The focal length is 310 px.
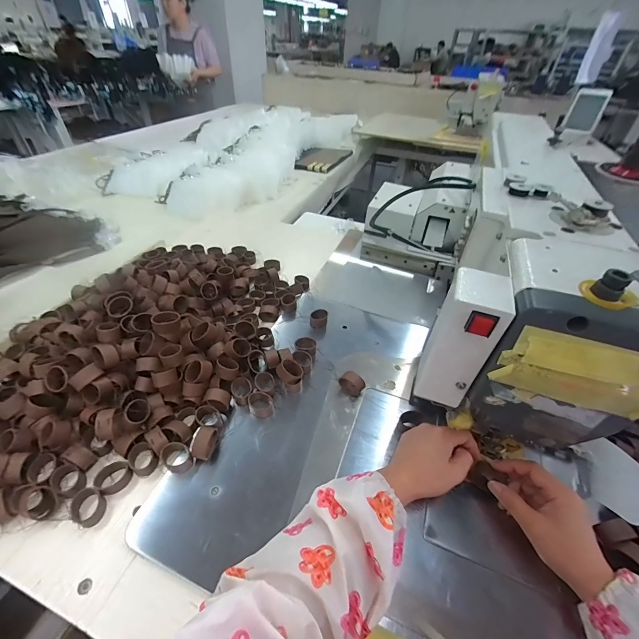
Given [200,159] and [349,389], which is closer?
[349,389]

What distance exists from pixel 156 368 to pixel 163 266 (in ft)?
0.762

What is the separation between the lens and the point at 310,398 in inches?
17.80

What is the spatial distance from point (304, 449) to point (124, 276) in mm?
406

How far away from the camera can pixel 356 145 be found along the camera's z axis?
1.812 m

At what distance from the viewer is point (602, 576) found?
11.01 inches

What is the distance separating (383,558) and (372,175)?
9.074 ft

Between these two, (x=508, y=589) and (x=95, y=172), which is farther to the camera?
(x=95, y=172)

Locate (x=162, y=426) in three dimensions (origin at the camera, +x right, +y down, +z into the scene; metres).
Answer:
(-0.197, 0.134, 0.392)

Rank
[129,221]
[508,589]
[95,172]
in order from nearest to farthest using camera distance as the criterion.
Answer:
[508,589], [129,221], [95,172]

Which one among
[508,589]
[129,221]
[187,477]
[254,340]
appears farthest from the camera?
[129,221]

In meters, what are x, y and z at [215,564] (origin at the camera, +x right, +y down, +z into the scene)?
(-0.102, 0.241, 0.307)

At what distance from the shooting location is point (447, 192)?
82.1 centimetres

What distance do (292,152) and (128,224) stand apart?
702mm

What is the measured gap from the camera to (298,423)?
42.2 cm

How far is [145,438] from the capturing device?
380 mm

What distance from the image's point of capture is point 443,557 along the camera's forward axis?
0.321m

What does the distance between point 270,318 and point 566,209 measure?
0.444 meters

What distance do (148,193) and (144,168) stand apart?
5.51 inches

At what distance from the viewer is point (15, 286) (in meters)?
0.714

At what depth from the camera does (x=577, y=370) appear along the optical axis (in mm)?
229

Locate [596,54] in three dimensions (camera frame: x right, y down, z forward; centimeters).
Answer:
(136.7, -131.0, 154.3)

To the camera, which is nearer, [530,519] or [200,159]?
[530,519]
